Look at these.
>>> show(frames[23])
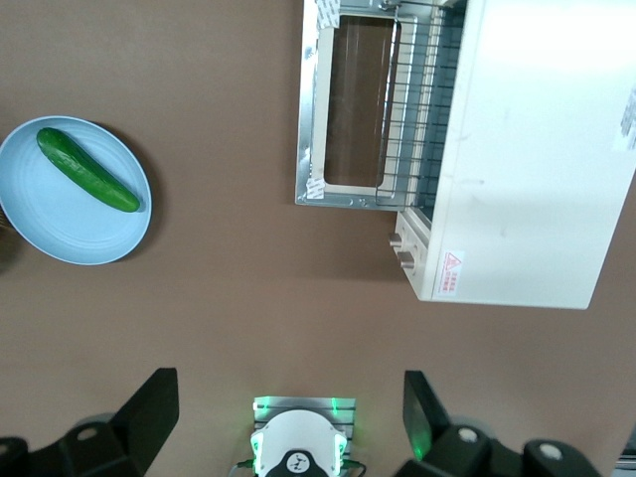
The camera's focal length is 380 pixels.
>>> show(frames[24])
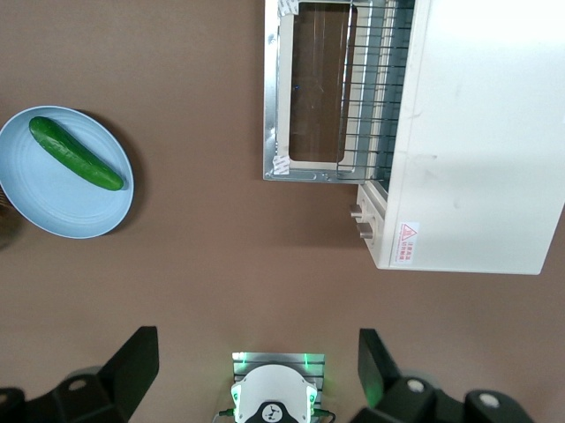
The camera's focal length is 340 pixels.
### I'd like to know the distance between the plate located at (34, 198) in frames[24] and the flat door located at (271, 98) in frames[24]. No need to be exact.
Best guess: 44 centimeters.

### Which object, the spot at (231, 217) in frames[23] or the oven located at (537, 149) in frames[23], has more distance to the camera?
It's the spot at (231, 217) in frames[23].

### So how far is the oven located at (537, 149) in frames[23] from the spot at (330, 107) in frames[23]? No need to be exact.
I'd say 29 centimeters.

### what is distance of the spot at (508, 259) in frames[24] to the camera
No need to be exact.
Its depth is about 41 centimeters.

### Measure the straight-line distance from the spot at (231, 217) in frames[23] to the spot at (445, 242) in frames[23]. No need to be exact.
Around 34 centimeters.

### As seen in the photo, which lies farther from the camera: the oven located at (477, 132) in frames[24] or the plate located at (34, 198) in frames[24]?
Probably the plate.

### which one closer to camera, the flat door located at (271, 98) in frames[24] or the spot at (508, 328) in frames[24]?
It looks like the flat door located at (271, 98) in frames[24] is nearer.

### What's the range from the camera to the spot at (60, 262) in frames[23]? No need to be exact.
Roughly 63 centimeters.

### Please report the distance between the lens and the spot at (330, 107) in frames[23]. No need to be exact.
It's roughly 56 centimeters from the lens.

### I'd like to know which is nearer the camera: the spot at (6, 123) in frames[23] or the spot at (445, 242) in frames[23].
Going with the spot at (445, 242) in frames[23].

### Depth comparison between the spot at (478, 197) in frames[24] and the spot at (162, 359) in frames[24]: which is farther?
I think the spot at (162, 359) in frames[24].

